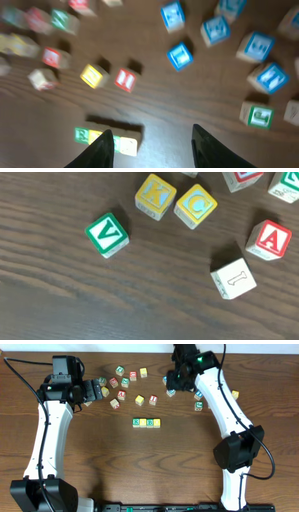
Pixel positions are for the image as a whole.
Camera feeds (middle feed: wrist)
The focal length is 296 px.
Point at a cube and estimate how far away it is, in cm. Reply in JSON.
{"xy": [268, 240], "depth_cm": 28.4}
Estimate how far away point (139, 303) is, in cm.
29.9
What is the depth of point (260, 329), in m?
0.305
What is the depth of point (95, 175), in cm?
31.1
